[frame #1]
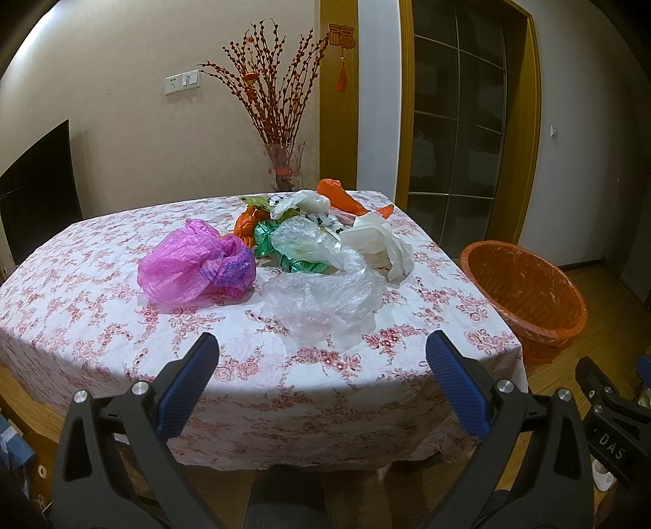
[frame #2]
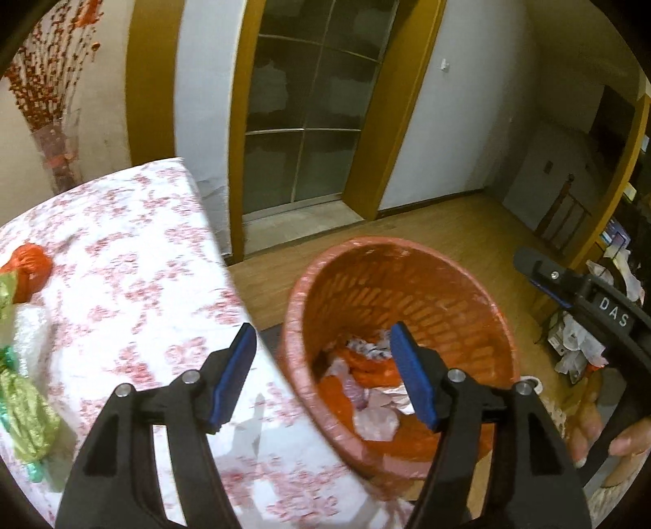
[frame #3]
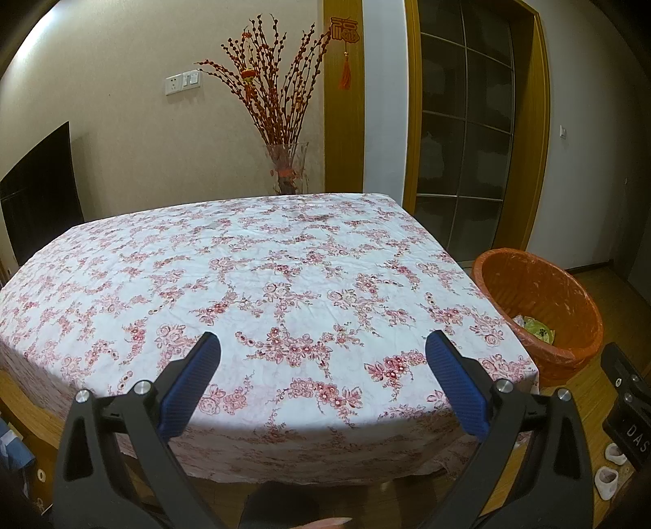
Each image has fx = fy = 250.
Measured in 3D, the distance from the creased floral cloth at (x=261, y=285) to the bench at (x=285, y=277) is three centimetres.
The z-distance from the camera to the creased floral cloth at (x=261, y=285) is twenty-nine centimetres.
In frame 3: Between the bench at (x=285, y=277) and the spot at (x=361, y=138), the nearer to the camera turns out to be the bench at (x=285, y=277).
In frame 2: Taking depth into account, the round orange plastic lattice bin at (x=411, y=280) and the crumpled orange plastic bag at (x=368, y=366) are fourteen centimetres apart.
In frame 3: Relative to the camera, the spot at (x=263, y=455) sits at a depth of seventeen centimetres.
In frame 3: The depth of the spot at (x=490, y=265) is thirty-eight centimetres.
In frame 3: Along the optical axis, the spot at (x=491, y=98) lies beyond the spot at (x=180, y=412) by ninety-seven centimetres.
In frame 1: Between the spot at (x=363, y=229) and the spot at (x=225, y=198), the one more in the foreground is the spot at (x=363, y=229).
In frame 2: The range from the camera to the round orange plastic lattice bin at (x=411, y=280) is thirty-four centimetres.
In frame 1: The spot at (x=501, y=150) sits one hundred twenty-eight centimetres from the camera.
